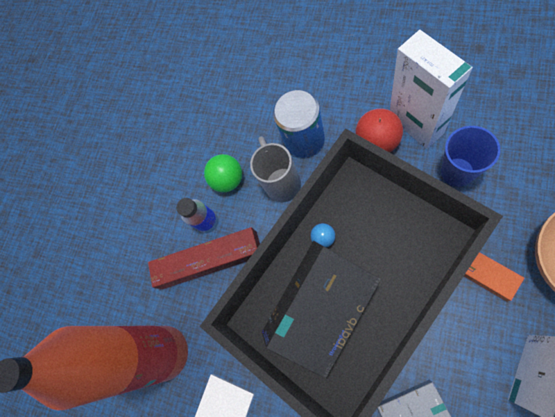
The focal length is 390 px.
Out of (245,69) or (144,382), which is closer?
(144,382)

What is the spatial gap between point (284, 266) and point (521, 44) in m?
0.566

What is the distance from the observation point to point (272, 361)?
2.015 feet

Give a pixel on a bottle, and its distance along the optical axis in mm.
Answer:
(95, 363), 427 mm

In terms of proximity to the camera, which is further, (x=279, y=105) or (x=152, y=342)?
(x=279, y=105)

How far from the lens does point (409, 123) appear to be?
2.119ft

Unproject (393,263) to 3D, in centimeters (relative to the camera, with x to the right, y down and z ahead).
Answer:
(18.4, 8.8, 61.9)

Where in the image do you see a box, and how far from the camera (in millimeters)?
(427, 87), 531 millimeters

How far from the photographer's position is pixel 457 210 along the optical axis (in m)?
0.585

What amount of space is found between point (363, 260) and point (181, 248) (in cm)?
32.2

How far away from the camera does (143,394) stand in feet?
2.112

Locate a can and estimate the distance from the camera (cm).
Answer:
[300,123], 60.2 cm

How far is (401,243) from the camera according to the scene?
2.051 feet

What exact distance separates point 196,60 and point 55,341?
0.606m

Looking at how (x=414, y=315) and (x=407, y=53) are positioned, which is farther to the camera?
(x=414, y=315)

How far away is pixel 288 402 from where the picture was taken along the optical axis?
0.526 meters

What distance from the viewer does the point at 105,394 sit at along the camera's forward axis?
45.8cm

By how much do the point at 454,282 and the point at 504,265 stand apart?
0.401ft

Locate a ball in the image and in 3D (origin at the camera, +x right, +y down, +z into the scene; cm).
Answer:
[223,173], at (-9.2, -5.9, 65.8)

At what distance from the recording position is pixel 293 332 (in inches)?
20.94

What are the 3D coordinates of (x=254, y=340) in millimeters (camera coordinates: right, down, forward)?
(-37, 213, 629)
